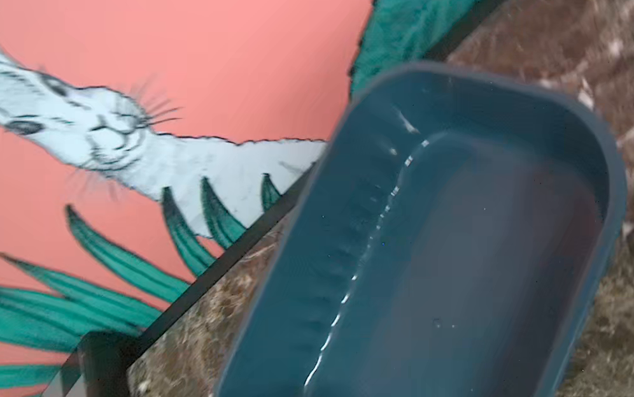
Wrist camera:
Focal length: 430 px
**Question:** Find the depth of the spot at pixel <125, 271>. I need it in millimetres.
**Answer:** Roughly 402mm.

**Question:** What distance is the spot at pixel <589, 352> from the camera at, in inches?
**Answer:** Roughly 7.6in.

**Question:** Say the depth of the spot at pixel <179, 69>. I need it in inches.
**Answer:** Roughly 11.3in.

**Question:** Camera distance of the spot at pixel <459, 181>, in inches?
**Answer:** Roughly 10.3in.

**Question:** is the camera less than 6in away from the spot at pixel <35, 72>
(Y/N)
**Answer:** N.

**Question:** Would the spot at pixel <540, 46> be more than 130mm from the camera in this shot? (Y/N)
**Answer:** Y.

